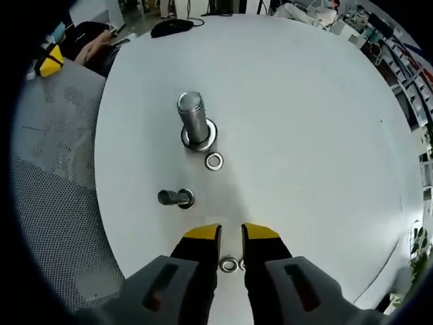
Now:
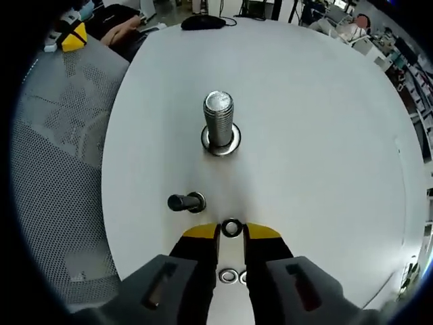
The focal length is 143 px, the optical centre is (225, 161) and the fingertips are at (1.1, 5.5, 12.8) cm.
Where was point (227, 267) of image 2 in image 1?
[228, 256]
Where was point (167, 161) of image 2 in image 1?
[154, 163]
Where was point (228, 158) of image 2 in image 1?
[208, 152]
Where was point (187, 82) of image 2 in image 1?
[162, 88]
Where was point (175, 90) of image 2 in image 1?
[151, 97]
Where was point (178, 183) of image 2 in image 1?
[167, 181]
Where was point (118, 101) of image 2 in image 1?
[101, 117]
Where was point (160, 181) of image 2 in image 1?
[149, 181]
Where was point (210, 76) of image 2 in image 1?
[182, 77]
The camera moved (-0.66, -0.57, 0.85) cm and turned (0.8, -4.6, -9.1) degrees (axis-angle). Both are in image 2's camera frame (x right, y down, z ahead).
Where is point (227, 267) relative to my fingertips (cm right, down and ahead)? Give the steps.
Match in image 1: (228, 256)
Lens distortion: too large to triangulate
Depth ≈ 11.3 cm
Right of the camera ≈ 0.3 cm
Down from the camera ≈ 10.5 cm
From the fingertips = (right, down, depth) − fingertips = (0.3, 10.5, 11.3) − (1.1, 5.5, 12.8) = (-0.8, 5.0, -1.5) cm
Is that point where the fingertips would close? no
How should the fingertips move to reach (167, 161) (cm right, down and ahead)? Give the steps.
Match in image 1: (154, 163)
Lens distortion: small
Corrected for the turn = (154, 163) rotated by (-0.8, 4.6, 9.1) degrees = (168, 155)
Disparity in y = 155 − 161 = -6 px, too small to triangulate
Depth ≈ 14.3 cm
Right of the camera ≈ -6.1 cm
Down from the camera ≈ 0.0 cm
From the fingertips = (right, down, depth) − fingertips = (-6.1, 0.0, 14.3) − (1.1, 5.5, 12.8) = (-7.2, -5.5, 1.5) cm
Is that point where the fingertips would close? no
